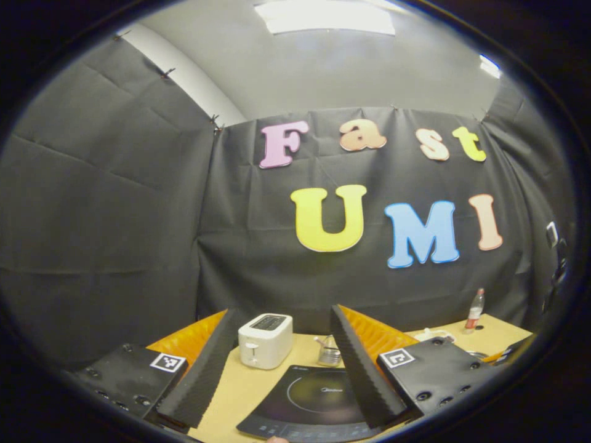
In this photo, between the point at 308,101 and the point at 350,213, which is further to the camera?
the point at 308,101

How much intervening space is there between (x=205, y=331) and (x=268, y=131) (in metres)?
1.313

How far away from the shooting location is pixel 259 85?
2.013 meters

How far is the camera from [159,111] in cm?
68.7

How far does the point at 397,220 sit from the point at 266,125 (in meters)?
1.066

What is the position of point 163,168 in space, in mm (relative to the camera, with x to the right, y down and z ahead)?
(-629, -295, 762)

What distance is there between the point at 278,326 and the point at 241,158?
105.5 centimetres

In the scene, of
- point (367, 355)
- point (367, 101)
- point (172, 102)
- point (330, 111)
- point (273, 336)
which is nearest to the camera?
point (367, 355)

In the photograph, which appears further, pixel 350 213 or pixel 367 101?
pixel 367 101

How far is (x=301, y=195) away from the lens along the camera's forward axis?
96.1 centimetres

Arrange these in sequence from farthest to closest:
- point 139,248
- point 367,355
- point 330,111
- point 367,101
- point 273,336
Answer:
point 367,101
point 330,111
point 139,248
point 273,336
point 367,355

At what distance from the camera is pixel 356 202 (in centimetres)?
88.4

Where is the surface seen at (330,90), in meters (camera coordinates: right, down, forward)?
(0.515, -1.947, 2.009)

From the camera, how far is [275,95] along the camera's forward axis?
7.264 ft

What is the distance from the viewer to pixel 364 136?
0.988 m

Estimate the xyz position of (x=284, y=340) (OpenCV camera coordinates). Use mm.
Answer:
(-26, 465, 562)

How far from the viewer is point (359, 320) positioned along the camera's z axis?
118 mm

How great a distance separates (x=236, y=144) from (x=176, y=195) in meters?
0.590

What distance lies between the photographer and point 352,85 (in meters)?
1.855

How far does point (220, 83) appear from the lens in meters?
1.881

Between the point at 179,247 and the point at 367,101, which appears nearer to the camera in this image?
the point at 179,247

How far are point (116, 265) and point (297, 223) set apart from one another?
80.4 cm

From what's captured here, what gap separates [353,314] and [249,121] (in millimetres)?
1488
